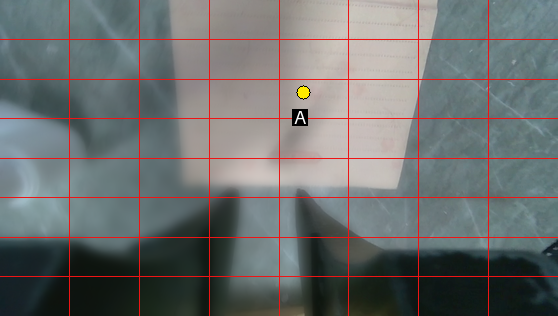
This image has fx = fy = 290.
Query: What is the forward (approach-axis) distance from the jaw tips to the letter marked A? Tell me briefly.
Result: 5.5 centimetres along the approach axis.
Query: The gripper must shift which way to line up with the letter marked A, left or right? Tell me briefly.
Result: Right, I think.
